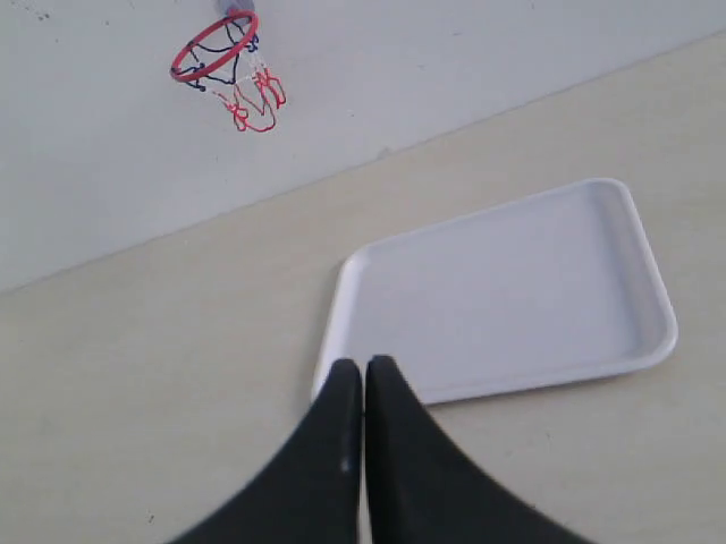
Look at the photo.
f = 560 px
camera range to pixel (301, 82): 65.3 centimeters
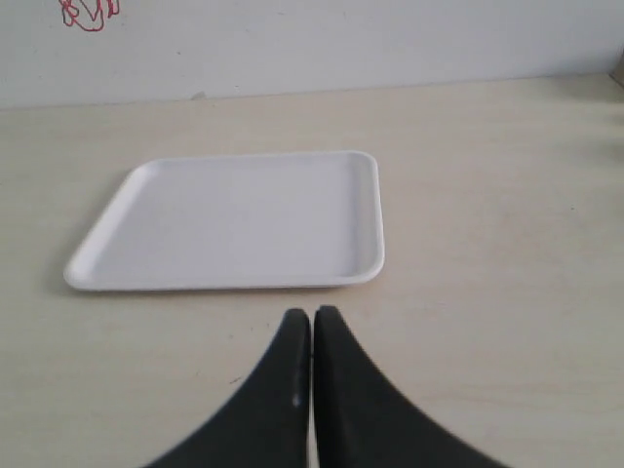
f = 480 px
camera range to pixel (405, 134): 54.8 centimeters
